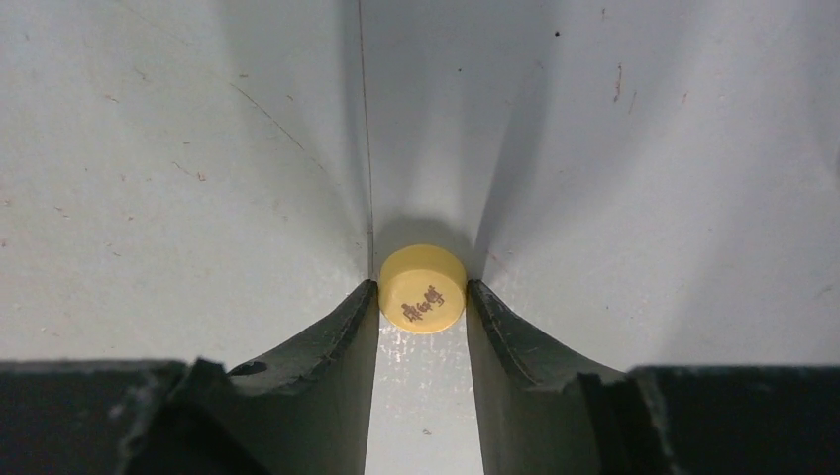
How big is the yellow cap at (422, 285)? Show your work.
True size ≈ 3.0 cm
Endpoints: (422, 244), (422, 332)
Apparent size = 332 - 244 = 88 px
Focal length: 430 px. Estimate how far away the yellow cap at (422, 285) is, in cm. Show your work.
Depth = focal length · true size / apparent size = 430 · 3.0 / 88 = 14.7 cm
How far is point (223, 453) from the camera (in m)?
0.05
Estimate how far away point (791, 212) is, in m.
0.13
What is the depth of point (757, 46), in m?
0.10
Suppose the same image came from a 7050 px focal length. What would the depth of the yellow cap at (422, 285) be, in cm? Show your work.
Depth = focal length · true size / apparent size = 7050 · 3.0 / 88 = 240.3 cm
